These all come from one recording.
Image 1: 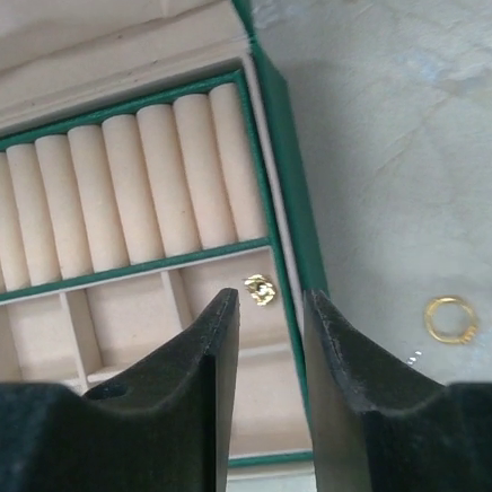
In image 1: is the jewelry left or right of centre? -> Right.
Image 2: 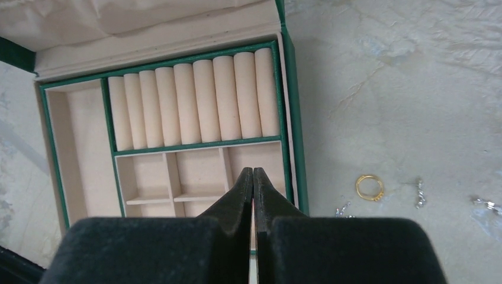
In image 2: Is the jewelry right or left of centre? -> Right.
